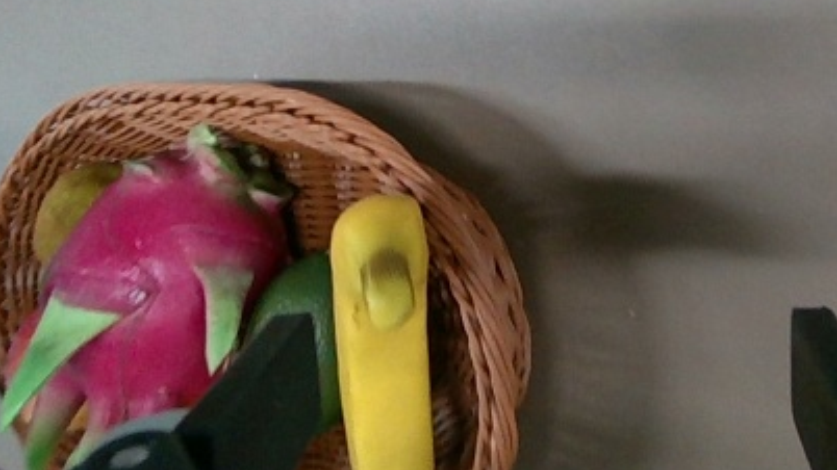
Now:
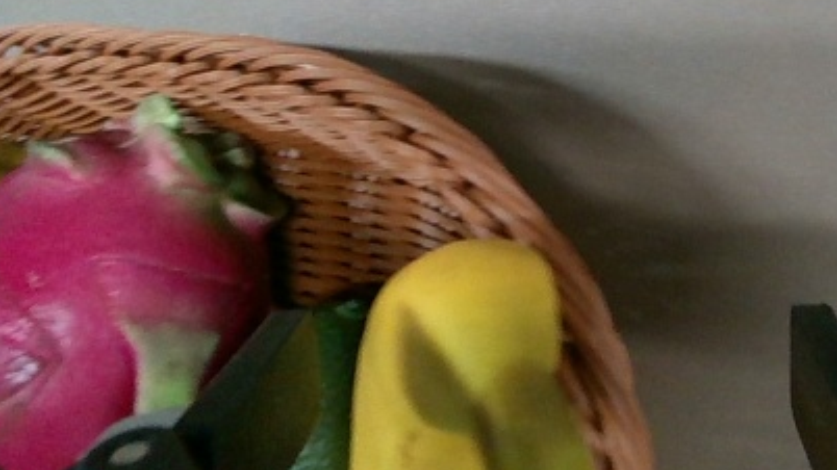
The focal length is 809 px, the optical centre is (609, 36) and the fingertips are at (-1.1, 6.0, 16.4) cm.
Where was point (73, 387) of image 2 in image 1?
[169, 306]
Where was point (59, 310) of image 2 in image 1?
[155, 261]
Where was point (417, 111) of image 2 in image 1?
[355, 123]
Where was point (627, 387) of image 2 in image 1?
[482, 276]
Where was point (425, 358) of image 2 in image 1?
[353, 261]
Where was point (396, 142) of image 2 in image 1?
[346, 144]
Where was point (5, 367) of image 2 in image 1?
[127, 295]
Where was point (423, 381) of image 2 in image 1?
[353, 274]
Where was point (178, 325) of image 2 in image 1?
[227, 267]
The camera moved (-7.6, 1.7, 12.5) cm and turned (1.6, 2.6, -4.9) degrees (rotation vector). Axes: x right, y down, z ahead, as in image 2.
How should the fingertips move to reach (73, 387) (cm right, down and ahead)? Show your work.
Match in image 1: (169, 306)
Lens distortion: small
Corrected for the turn = (169, 306) rotated by (-1.6, -2.6, 4.9) degrees = (92, 297)
Shift in y = 297 − 387 = -90 px
Pixels from centre = 297 − 36 = 261 px
Depth = (focal length × move down − pixels from centre × move ahead) / shift = (809 × 1.7 − 261 × 12.5) / (-90) = (1375.3 − 3262.5) / (-90) = -1887.2 / (-90) = 21.0 cm
Right of the camera ≈ -14.1 cm
Down from the camera ≈ 9.2 cm
From the fingertips = (right, down, depth) − fingertips = (-14.1, 9.2, 21.0) − (-1.1, 6.0, 16.4) = (-13.0, 3.2, 4.6) cm
Between the fingers? no
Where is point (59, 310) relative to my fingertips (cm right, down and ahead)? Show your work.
Match in image 1: (155, 261)
Lens distortion: small
Corrected for the turn = (155, 261) rotated by (-1.6, -2.6, 4.9) degrees = (82, 249)
Shift in y = 249 − 310 = -61 px
Pixels from centre = 249 − 36 = 213 px
Depth = (focal length × move down − pixels from centre × move ahead) / shift = (809 × 1.7 − 213 × 12.5) / (-61) = (1375.3 − 2662.5) / (-61) = -1287.2 / (-61) = 21.1 cm
Right of the camera ≈ -14.6 cm
Down from the camera ≈ 7.2 cm
From the fingertips = (right, down, depth) − fingertips = (-14.6, 7.2, 21.1) − (-1.1, 6.0, 16.4) = (-13.5, 1.2, 4.7) cm
Between the fingers? no
